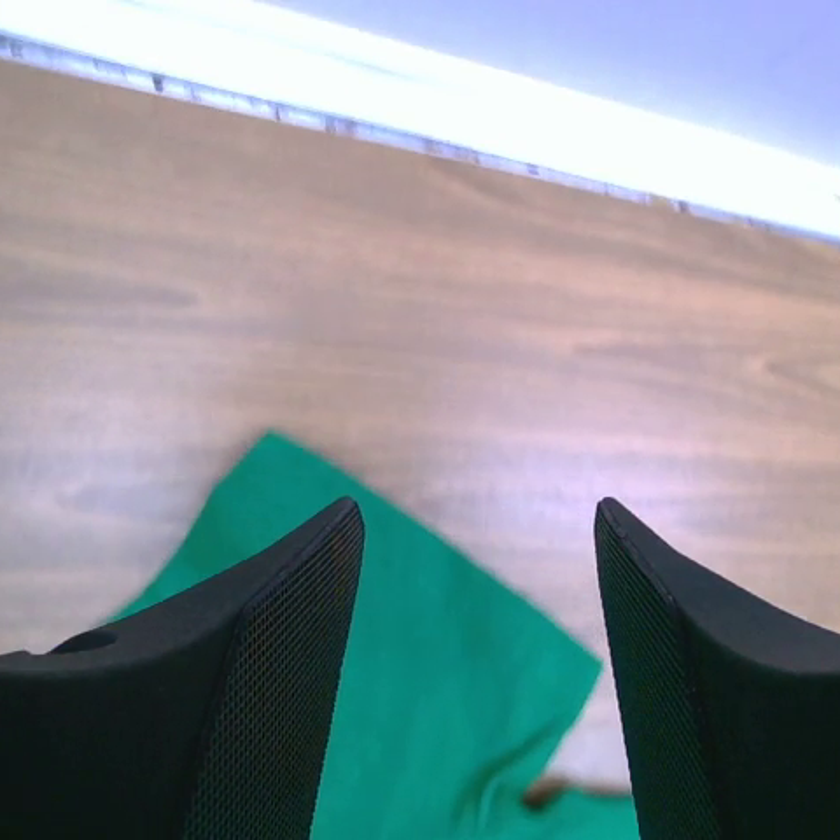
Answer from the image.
**Question:** which direction does the bright white strip @ (x=272, y=53) have to move sideways to be centered in the pic?
**Answer:** right

**Question:** In this image, would the green cloth @ (x=466, y=686) be right or left of the bright white strip @ (x=272, y=53)?
**Answer:** right

**Question:** If someone slid the bright white strip @ (x=272, y=53) over to the green cloth @ (x=466, y=686), would it travel up or down in the frame?
**Answer:** down

**Question:** Suppose the gripper extends 40 centimeters forward. Do the fingertips end up beyond the point level with the bright white strip @ (x=272, y=53)? Answer yes or no.
**Answer:** yes

